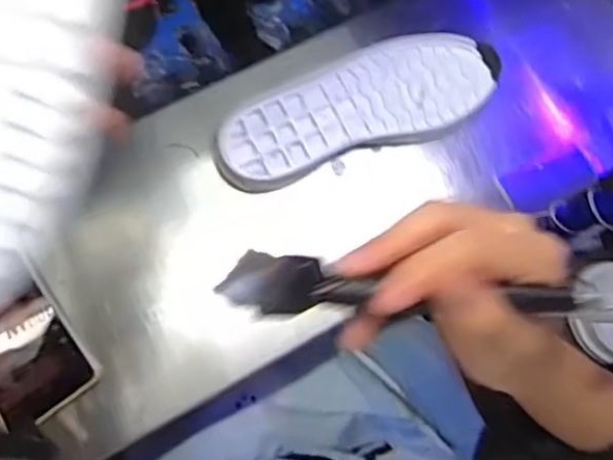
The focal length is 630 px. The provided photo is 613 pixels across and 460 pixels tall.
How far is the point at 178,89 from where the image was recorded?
23.89 inches

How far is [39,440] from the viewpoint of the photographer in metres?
0.312

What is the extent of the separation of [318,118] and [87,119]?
328mm

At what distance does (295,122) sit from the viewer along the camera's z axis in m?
0.561

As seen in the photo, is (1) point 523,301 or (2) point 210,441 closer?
(1) point 523,301

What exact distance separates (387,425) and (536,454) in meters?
0.207

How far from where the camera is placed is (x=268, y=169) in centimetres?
54.7

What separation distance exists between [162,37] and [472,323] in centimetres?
46.7

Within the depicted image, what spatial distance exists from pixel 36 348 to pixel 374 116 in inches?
13.56

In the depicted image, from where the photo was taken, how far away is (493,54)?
1.917ft

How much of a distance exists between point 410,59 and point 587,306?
37.0 cm

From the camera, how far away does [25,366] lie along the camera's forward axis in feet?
1.560

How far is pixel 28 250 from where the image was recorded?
0.266 m

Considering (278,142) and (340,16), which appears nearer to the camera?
(278,142)

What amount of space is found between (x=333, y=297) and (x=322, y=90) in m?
0.343

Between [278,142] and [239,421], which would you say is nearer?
[278,142]

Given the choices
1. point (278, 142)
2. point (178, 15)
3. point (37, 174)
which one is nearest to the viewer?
point (37, 174)

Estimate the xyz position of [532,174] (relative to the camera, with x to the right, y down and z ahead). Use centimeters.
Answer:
(20.4, -5.2, 59.1)

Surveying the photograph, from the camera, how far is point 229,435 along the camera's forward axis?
0.627m

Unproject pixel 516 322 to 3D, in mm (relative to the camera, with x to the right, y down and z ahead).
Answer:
(85, 36, 270)

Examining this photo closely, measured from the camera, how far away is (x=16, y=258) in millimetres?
264

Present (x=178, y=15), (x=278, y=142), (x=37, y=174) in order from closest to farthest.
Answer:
(x=37, y=174) < (x=278, y=142) < (x=178, y=15)

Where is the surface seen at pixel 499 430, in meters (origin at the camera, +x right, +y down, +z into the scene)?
(0.112, 0.116, 0.395)
